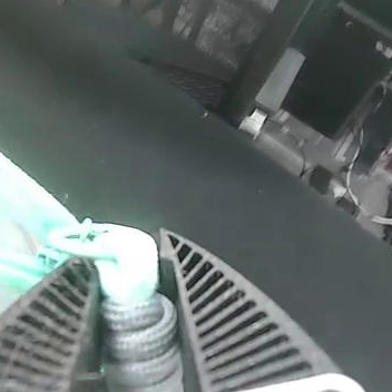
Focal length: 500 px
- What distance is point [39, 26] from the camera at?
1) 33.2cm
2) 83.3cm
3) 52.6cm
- 3
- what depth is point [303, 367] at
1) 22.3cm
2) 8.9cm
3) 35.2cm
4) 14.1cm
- 2
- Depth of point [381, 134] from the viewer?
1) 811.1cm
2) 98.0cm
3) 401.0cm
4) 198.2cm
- 4
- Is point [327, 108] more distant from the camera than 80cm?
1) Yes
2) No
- 1
